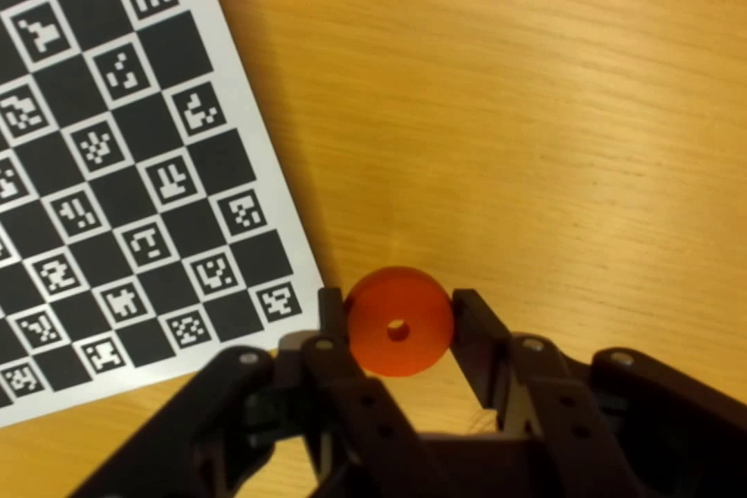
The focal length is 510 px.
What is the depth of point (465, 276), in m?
0.207
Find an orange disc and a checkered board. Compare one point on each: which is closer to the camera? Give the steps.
Orange disc: pixel (398, 308), depth ≈ 16.1 cm
Checkered board: pixel (85, 244), depth ≈ 19.8 cm
Compare the depths: 16.1 < 19.8
Closer to the camera: orange disc
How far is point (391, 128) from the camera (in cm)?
19.1
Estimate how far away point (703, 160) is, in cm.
18.9
